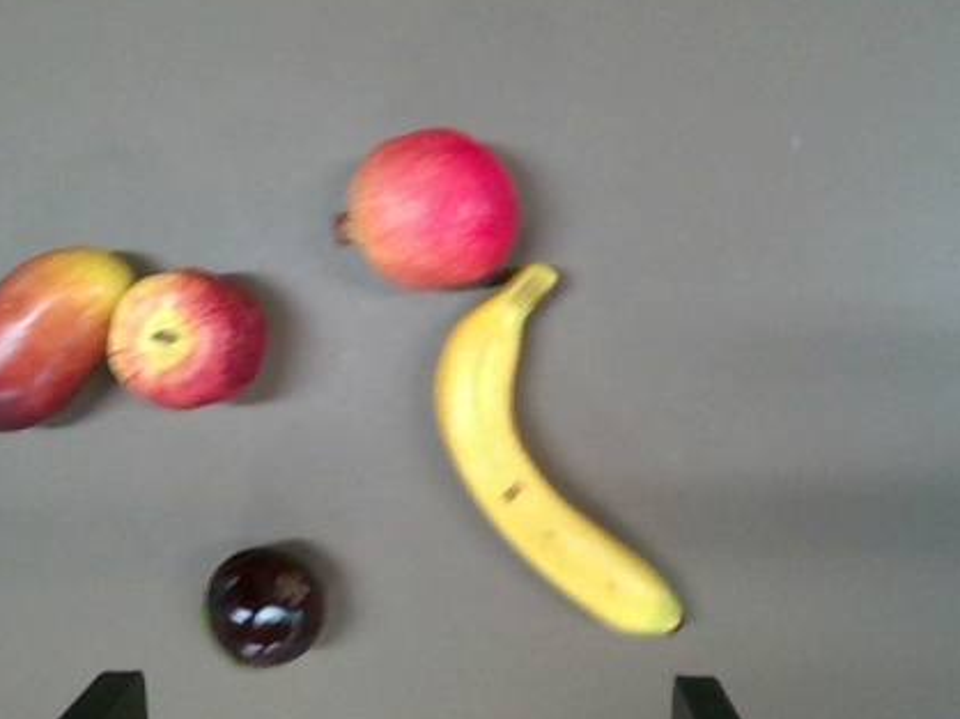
**The plain red round fruit near column 430, row 205 from the small dark fruit near column 267, row 605, distance? Round it. Spell it out.**
twenty-one centimetres

**Ignore everything else; how wide is the plain red round fruit near column 430, row 205? Round it. Spell it out.**
eight centimetres

**How wide is the small dark fruit near column 267, row 605 where the fingers would close on it? Round it. Spell it out.**
six centimetres

**What would you say the width of the small red-yellow apple is? Round it. Spell it out.**
seven centimetres

**Range to the yellow banana? Round it. Spell it out.**
forty-three centimetres

